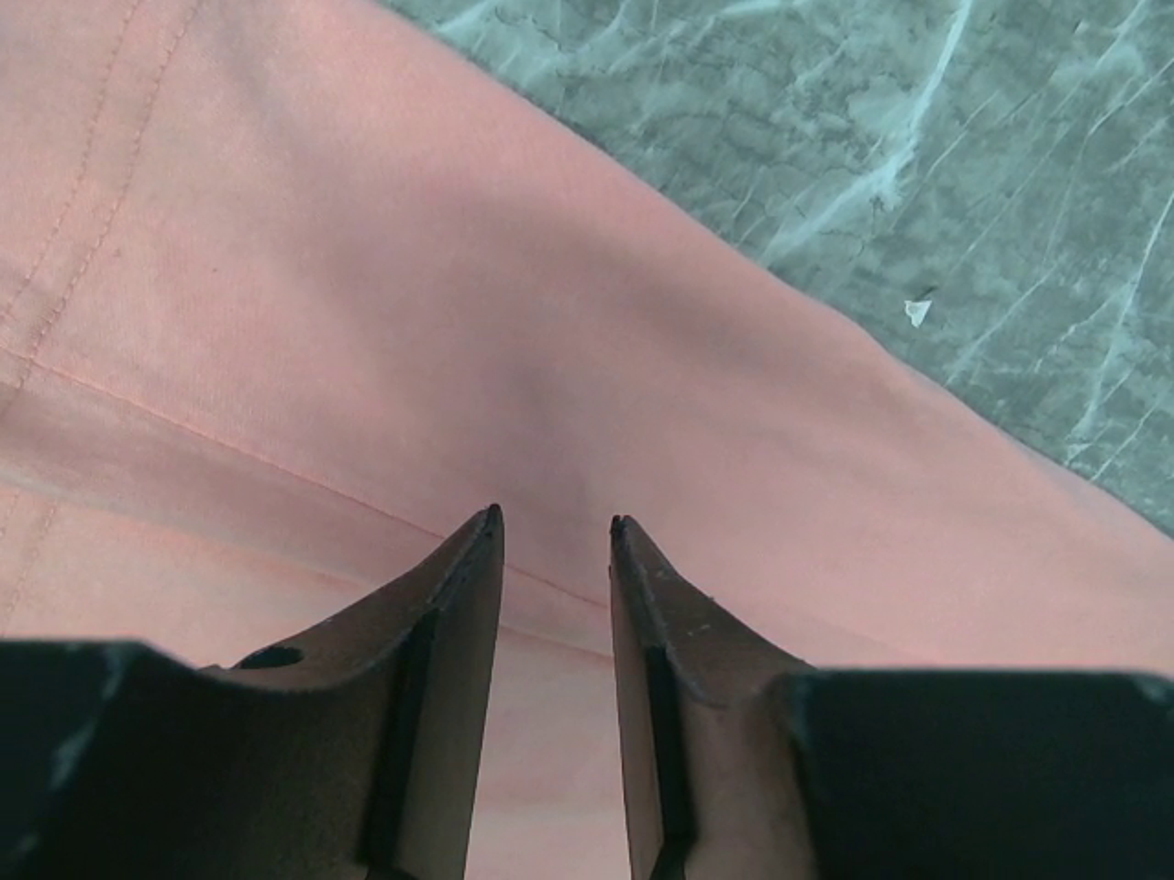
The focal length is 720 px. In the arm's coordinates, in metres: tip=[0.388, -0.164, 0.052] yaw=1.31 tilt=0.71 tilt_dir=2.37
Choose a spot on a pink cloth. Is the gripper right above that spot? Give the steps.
Pink cloth: pixel (332, 303)
Where the gripper would land: (506, 476)
Error right in the picture ≈ -0.038 m
Error up in the picture ≈ 0.045 m
Picture right, in the arm's axes = (cos(yaw), sin(yaw)) = (cos(1.31), sin(1.31)) = (0.258, 0.966)
Picture up, in the arm's axes = (-sin(yaw), cos(yaw)) = (-0.966, 0.258)
Move = error right × picture right + error up × picture up = -0.038 × (0.258, 0.966) + 0.045 × (-0.966, 0.258) = (-0.053, -0.025) m
Target = tip + move = (0.388, -0.164) + (-0.053, -0.025) = (0.335, -0.189) m
Length of the move = √((-0.053)² + (-0.025)²) = 0.059 m
Lined up (within 0.02 m)? 0.059 ≥ 0.02, so no
